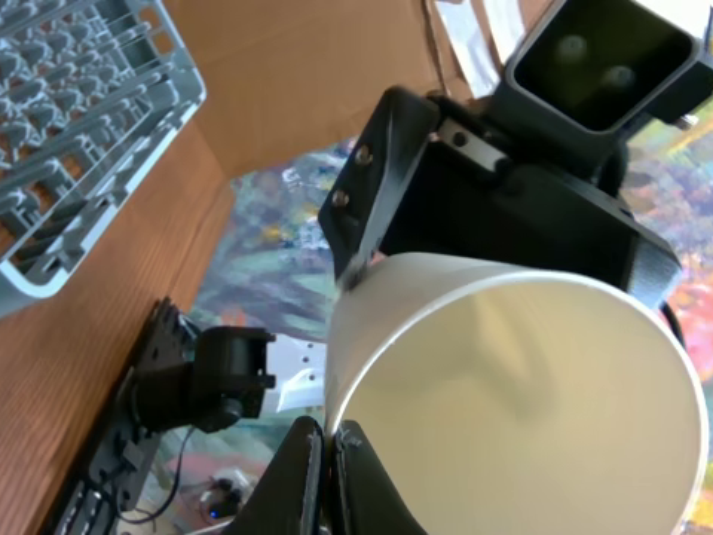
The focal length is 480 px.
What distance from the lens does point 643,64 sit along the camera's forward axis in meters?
0.159

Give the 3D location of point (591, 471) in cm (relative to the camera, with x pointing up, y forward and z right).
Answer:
(-4.8, 11.7, 5.6)

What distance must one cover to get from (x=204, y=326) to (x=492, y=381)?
580 mm

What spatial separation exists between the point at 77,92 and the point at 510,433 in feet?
1.874

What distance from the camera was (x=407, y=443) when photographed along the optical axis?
0.138 metres

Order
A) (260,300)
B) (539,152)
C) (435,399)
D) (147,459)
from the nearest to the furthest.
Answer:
(435,399), (539,152), (147,459), (260,300)

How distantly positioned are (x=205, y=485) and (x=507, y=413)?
1618 millimetres

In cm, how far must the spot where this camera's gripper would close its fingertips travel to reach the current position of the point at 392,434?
4.9

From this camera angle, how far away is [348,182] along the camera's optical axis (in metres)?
0.188

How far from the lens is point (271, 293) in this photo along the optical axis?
1.105 metres

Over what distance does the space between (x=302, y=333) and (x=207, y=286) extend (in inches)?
9.80

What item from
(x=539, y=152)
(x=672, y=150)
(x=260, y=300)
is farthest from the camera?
(x=260, y=300)

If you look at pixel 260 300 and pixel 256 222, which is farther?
pixel 260 300

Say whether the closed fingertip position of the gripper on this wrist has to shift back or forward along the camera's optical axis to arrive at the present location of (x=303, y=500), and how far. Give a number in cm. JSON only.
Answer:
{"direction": "back", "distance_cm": 3.3}

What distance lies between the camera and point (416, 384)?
0.144 m

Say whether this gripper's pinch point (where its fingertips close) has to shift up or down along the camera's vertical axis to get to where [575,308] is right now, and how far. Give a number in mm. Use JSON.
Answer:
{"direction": "up", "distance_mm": 25}

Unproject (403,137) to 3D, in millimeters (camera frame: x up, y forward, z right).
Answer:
(44, 164, 15)

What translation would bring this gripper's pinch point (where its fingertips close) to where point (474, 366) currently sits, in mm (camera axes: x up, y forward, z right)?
(6, 45, 40)

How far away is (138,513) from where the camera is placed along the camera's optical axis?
0.452 m

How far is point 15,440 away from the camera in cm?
36.3

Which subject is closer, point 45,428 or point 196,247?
point 45,428

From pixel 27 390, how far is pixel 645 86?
1.516ft

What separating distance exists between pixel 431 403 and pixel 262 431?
4.427ft

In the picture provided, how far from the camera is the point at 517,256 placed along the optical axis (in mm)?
201

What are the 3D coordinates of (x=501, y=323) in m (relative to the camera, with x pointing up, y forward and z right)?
(-0.015, 0.132, 0.039)

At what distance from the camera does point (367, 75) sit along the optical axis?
0.831 meters

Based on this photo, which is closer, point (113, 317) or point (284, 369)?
point (284, 369)
